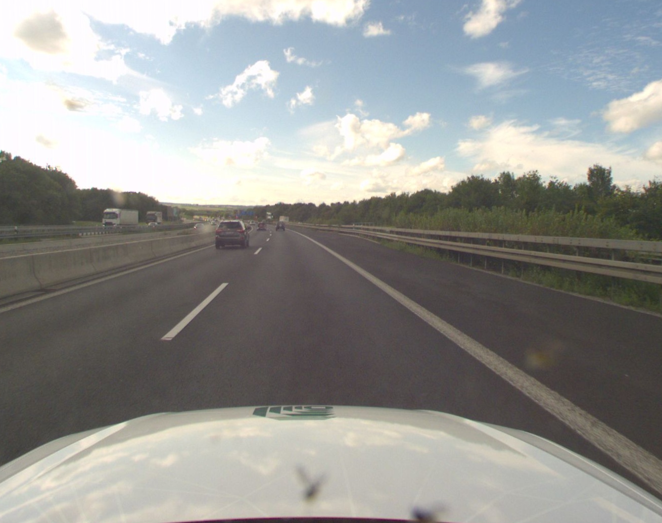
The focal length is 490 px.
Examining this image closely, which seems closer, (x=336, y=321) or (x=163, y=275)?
(x=336, y=321)

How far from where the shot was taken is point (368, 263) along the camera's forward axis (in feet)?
59.7

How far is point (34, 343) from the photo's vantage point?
20.2 ft

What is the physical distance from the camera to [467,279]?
13001 mm

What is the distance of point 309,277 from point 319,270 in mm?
2041

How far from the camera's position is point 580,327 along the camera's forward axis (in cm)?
732

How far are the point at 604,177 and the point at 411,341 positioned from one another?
78.3m

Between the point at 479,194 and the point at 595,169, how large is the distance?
62.8 feet

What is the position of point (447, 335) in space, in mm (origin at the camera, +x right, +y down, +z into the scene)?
(1476, 934, 6683)

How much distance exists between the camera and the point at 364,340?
638cm

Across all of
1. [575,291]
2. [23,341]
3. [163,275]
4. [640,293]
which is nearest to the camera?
[23,341]

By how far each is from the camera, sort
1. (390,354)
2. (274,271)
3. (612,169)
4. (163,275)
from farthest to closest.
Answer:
(612,169) > (274,271) > (163,275) > (390,354)

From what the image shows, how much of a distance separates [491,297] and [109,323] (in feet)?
23.2

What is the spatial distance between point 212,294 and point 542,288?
7140mm

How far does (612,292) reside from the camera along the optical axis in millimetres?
10665

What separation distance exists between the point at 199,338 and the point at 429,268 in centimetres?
1075

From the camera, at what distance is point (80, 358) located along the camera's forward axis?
554cm

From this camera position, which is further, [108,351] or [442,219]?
[442,219]

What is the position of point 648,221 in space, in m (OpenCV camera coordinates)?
(22.76, -3.01, 37.77)

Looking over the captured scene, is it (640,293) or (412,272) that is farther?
(412,272)

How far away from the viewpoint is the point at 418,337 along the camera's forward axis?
6.64 meters

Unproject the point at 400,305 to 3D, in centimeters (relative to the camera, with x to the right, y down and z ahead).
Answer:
(120, 76, 907)

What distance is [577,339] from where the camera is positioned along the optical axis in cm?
663
